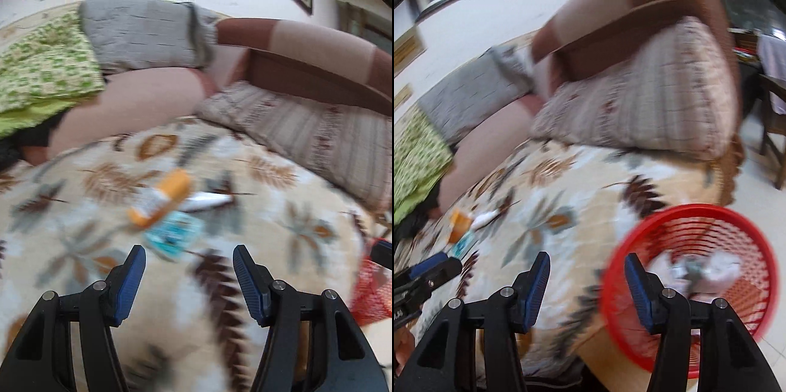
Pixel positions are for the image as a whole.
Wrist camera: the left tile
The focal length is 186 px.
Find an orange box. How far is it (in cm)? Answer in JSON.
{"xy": [160, 196], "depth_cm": 25.6}
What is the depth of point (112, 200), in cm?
32.0
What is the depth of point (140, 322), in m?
0.18
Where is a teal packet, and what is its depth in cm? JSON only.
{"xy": [174, 233], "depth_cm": 26.2}
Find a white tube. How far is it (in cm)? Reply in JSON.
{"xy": [205, 201], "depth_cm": 32.1}
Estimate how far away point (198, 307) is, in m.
0.20
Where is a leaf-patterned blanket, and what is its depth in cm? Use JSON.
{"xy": [76, 211], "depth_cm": 28.7}
